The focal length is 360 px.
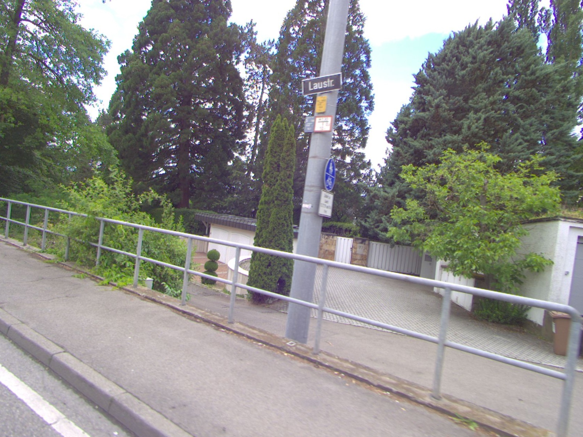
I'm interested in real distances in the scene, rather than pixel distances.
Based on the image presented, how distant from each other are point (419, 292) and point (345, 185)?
12512 millimetres

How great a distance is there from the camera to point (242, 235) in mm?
22330

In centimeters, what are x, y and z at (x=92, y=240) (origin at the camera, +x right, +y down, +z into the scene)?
(-381, 41, 687)

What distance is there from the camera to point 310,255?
4.62 meters

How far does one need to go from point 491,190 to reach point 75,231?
11.3 meters

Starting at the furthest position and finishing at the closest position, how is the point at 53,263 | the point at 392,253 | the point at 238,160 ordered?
the point at 238,160, the point at 392,253, the point at 53,263

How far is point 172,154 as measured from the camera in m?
37.0

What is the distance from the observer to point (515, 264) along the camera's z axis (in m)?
11.2

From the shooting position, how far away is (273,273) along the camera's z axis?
11331 mm

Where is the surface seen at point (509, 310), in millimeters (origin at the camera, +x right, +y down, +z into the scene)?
(6366, 2572, 10434)

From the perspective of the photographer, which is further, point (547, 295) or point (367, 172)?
point (367, 172)

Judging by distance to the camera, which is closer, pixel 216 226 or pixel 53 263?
pixel 53 263

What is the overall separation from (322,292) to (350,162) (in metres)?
12.7

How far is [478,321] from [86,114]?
19.0m

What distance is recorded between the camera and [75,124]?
1579cm

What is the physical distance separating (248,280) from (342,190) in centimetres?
1686

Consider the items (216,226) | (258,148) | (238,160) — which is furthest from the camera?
(238,160)

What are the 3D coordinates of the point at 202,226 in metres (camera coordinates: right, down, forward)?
(-7.07, 0.59, 28.54)

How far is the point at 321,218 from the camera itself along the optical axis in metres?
4.67

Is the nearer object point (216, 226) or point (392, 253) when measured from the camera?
point (392, 253)

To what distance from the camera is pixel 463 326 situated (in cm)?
1028

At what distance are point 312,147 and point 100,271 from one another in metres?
4.57

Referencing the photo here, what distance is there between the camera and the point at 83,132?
15.8m
